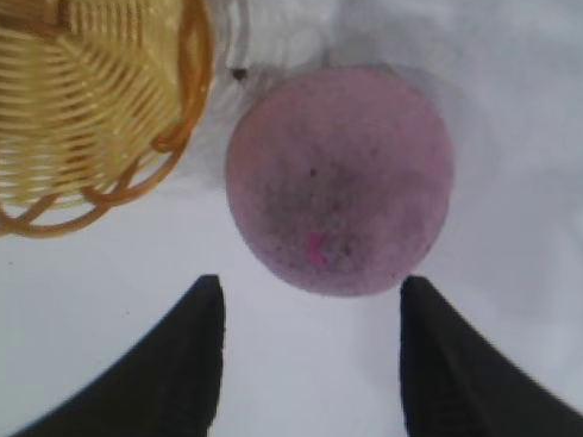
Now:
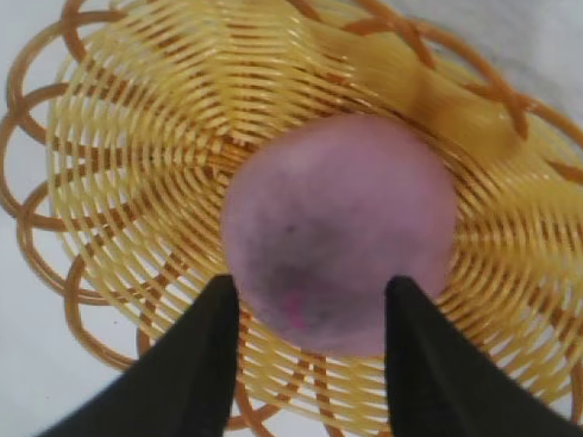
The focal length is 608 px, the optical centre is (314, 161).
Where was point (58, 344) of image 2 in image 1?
out of view
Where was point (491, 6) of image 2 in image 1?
out of view
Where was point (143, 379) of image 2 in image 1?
on the gripper
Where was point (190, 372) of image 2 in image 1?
on the gripper
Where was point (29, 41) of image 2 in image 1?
out of view
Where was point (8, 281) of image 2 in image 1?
out of view
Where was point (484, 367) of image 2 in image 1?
on the gripper
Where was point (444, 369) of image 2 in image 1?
on the gripper
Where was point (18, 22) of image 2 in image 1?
out of view
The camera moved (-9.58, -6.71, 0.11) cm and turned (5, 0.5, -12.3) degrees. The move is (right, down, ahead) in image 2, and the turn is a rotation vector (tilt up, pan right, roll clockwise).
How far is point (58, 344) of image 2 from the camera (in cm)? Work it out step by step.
Match in image 1: out of view, so can't triangulate
Estimated depth ≈ 23.2 cm
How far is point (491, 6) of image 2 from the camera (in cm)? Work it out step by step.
Match in image 1: out of view, so can't triangulate
Estimated depth ≈ 16.5 cm
